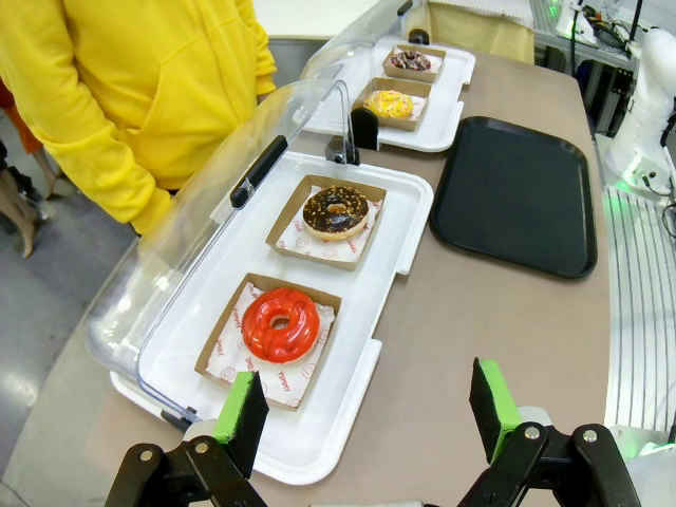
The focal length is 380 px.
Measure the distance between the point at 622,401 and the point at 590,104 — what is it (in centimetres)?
187.5

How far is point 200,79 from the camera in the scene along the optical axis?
0.544 m

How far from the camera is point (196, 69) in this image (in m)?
0.529

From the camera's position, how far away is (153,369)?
0.439 metres

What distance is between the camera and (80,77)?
42.1 cm

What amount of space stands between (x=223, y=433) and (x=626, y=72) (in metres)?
2.204

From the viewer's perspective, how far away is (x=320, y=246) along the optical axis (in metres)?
0.524

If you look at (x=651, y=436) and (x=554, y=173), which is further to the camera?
(x=554, y=173)

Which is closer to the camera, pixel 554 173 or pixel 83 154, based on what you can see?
pixel 83 154

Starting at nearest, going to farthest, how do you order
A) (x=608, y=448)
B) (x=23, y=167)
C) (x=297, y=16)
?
(x=608, y=448) < (x=297, y=16) < (x=23, y=167)

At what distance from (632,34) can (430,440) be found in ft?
7.303

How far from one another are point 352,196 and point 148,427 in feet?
1.363

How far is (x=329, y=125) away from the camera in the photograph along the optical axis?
0.678 metres

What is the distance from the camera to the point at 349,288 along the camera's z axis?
485mm

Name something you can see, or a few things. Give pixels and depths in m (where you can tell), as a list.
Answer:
- red donut [280, 324]: 0.444 m
- raised clear lid [180, 265]
- chocolate donut [335, 210]: 0.532 m
- white tray [406, 226]: 0.536 m
- cardboard tray [210, 355]: 0.430 m
- black tray [518, 195]: 0.569 m

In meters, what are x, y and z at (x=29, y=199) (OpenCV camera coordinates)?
(-2.330, -0.546, 2.078)

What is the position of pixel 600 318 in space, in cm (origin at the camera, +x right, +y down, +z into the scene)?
(34.9, 6.2, 44.1)

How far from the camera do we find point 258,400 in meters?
0.128
